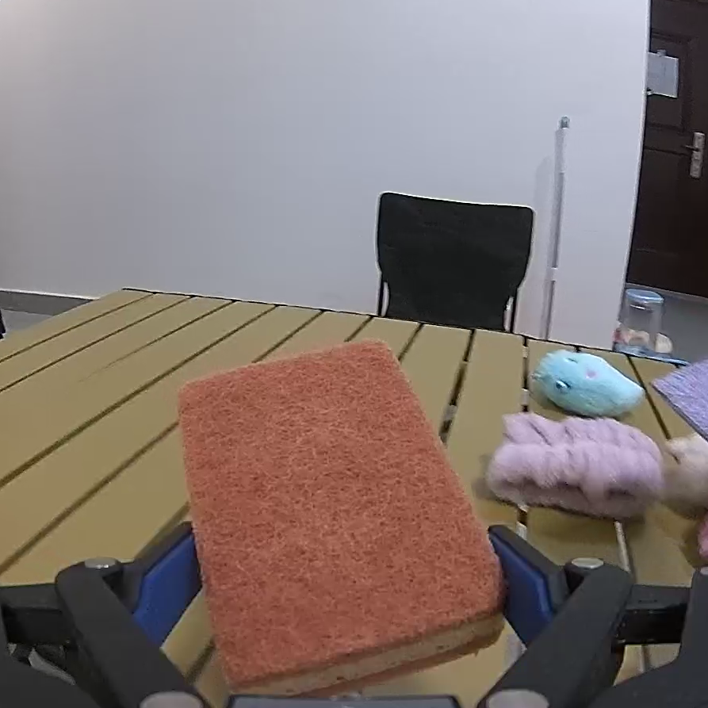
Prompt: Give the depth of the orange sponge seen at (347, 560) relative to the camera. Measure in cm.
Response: It's roughly 13.0 cm from the lens.

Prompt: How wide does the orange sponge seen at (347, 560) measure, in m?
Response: Close to 0.066 m.

